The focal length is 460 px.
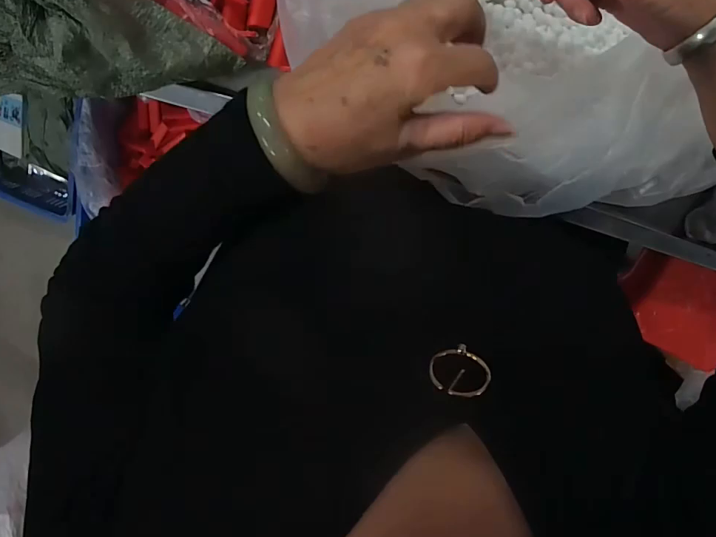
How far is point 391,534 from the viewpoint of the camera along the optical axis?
0.496 feet

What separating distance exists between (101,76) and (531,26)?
37.1cm

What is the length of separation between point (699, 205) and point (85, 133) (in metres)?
1.007

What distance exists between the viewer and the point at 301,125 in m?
0.210

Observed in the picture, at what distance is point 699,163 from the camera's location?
10.09 inches

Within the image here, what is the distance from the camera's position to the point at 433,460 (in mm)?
171

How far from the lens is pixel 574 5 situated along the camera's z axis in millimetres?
195

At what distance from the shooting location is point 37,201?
914 mm

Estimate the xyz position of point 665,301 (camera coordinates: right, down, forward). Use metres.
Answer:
(0.484, 0.068, 0.606)

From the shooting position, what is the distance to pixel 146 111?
0.862m

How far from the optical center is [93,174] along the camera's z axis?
809mm

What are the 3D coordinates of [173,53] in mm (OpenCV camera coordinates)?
(-156, -163, 314)

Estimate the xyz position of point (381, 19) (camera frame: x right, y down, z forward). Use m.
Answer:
(0.008, -0.125, 0.206)

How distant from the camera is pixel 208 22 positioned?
1.026 feet
